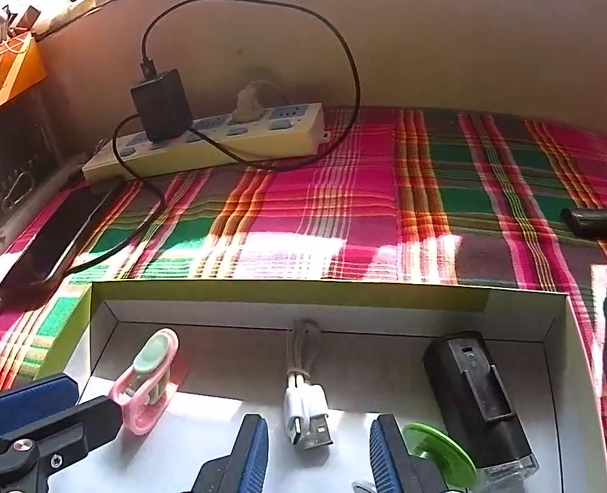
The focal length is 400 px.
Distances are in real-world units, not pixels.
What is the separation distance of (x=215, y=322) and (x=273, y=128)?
20.7 centimetres

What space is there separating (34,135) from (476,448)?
0.599 metres

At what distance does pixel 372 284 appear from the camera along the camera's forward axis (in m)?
0.164

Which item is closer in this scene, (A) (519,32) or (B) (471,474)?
(B) (471,474)

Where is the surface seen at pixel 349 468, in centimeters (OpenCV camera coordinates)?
(1.8, 8.6, 13.6)

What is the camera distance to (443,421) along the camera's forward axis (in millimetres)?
144

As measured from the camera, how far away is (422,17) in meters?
0.353

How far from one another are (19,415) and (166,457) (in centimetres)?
6.9

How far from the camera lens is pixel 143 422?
15.9 centimetres

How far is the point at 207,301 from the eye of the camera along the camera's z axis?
19.2cm

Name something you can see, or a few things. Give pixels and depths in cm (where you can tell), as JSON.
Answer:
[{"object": "bundled white USB cable", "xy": [305, 411]}, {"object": "pale green disc", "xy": [154, 351], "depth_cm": 17.0}]

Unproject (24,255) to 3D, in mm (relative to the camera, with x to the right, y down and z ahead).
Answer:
(-252, -6, 296)

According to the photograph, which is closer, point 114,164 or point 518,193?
point 518,193

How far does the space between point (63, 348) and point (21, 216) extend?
1.140ft

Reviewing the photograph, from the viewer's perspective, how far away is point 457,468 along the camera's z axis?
4.23 inches

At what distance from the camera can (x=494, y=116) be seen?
389 millimetres

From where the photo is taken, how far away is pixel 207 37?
409 mm

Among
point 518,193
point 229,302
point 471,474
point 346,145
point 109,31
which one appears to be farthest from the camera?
point 109,31
